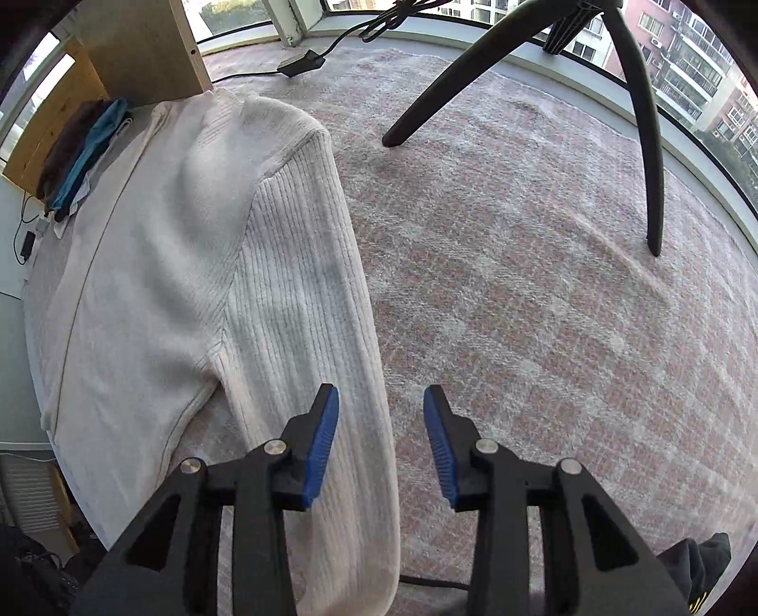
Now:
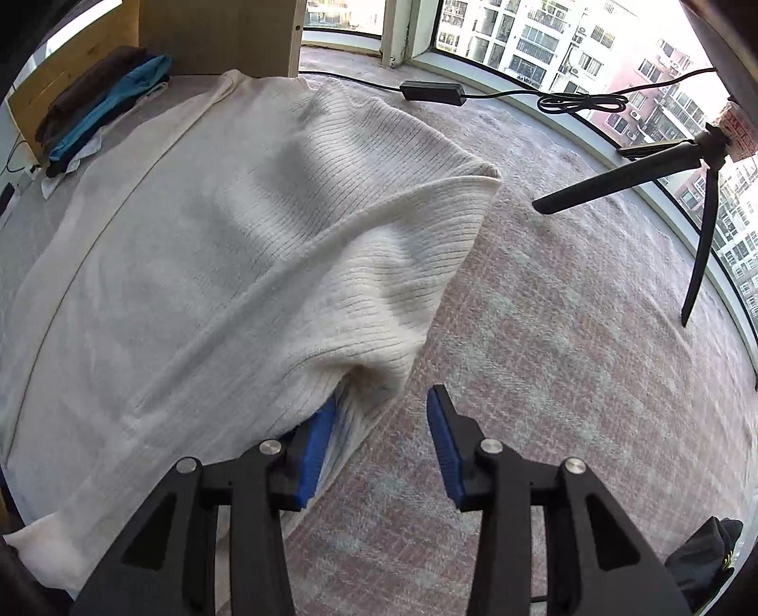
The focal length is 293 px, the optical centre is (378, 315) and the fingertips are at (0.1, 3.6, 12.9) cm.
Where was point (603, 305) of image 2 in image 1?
[465, 235]
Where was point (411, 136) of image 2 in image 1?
[265, 119]
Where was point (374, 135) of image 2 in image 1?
[240, 131]
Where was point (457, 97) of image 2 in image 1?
[312, 62]
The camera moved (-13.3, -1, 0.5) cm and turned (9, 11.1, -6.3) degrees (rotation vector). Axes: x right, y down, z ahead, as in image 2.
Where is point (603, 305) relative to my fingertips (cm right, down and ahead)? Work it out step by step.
Same point in image 1: (465, 235)
Lens distortion: too large to triangulate
Depth ≈ 15.7 cm
Right of the camera ≈ 15.4 cm
Down from the camera ≈ -0.7 cm
From the fingertips = (right, down, depth) − fingertips = (15.4, -0.7, 15.7) − (0.1, 3.6, 12.9) = (15.3, -4.3, 2.8) cm
If I closed now, would that point be between the fingertips? no
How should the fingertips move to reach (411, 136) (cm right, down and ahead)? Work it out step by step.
Same point in image 1: (265, 119)
Lens distortion: too large to triangulate
Depth ≈ 16.2 cm
Right of the camera ≈ 2.1 cm
Down from the camera ≈ -11.6 cm
From the fingertips = (right, down, depth) − fingertips = (2.1, -11.6, 16.2) − (0.1, 3.6, 12.9) = (2.0, -15.2, 3.3) cm
If I closed now, would that point be between the fingertips? no
